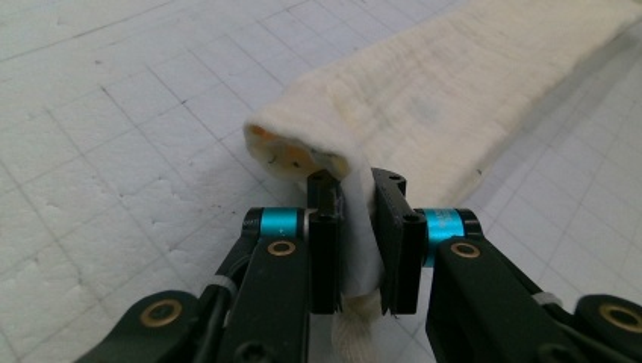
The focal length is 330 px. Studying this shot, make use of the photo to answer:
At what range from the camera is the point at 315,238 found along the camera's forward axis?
0.073 metres

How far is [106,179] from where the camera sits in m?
0.107

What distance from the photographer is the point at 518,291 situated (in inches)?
2.22

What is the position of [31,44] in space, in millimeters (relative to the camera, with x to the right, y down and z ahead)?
(-115, -54, 130)

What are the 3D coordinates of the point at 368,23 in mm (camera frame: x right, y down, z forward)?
(27, -86, 180)

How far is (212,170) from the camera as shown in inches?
4.58

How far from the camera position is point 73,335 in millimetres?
84

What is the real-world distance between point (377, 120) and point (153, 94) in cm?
8.8

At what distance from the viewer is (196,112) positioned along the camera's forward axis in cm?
12.8

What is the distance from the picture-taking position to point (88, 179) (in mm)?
106

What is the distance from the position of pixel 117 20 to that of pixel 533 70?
0.631 feet

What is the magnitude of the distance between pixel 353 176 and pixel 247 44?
10.2cm

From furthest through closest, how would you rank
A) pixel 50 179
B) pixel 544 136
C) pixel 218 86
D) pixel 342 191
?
pixel 544 136, pixel 218 86, pixel 50 179, pixel 342 191

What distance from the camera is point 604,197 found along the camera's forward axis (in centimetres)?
14.5

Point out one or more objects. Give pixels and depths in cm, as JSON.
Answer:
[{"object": "cloth", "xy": [445, 97], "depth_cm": 12.8}]

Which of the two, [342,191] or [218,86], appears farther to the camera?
[218,86]

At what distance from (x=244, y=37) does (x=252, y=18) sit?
0.050ft

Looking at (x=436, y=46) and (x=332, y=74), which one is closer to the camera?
(x=332, y=74)
